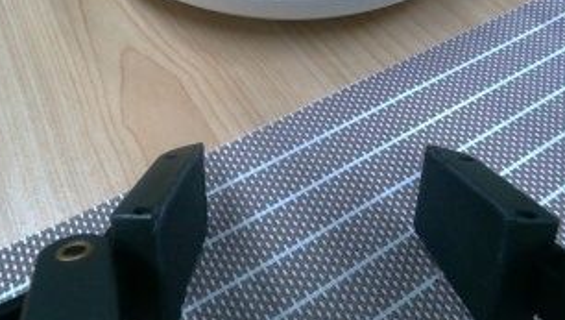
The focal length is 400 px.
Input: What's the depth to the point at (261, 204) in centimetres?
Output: 11.3 cm.
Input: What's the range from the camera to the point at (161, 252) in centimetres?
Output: 6.5 cm.
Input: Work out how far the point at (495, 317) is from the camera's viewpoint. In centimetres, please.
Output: 6.9 cm.
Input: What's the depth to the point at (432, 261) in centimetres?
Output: 10.8 cm.
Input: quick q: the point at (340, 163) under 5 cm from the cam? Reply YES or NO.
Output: NO.
